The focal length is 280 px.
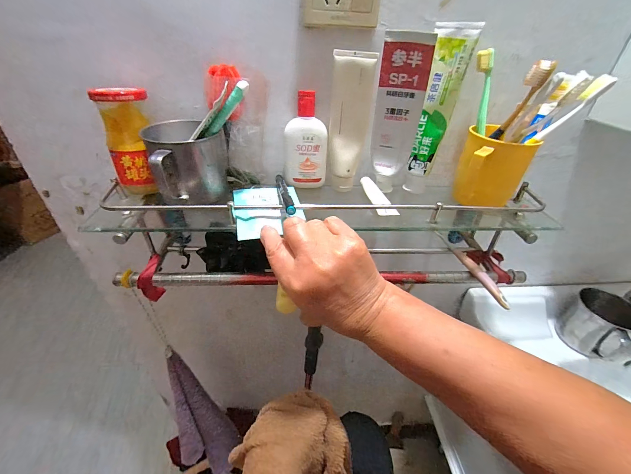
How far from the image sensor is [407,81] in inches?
13.15

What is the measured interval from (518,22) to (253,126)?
362 millimetres

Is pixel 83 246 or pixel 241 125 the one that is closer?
pixel 241 125

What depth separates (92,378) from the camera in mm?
1201

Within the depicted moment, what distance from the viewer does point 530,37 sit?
35.4cm

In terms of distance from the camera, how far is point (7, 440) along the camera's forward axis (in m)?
1.02

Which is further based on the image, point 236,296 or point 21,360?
point 21,360

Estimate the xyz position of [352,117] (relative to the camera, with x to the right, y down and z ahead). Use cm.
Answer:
(4.9, -15.6, 36.0)

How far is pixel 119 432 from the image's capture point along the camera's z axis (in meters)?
1.03

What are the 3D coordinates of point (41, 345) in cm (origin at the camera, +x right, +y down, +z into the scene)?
(-138.6, 54.6, 139.1)

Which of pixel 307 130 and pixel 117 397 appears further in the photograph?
pixel 117 397

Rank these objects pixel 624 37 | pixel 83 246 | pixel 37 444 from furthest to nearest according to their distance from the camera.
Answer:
pixel 37 444 > pixel 83 246 > pixel 624 37

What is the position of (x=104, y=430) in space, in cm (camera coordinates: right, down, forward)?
(-79.4, 72.7, 103.5)

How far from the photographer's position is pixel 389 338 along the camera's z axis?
0.832ft

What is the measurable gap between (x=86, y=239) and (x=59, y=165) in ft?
0.44

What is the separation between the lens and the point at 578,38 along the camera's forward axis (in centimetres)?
35.8

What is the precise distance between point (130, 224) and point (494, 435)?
0.43 m

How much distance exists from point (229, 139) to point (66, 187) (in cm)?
27.8

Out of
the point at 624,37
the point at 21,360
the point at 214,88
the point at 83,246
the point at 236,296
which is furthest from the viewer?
the point at 21,360

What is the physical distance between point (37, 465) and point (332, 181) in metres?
1.44

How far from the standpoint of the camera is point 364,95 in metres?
0.34

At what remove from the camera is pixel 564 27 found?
0.35m

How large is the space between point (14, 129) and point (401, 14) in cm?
54.5
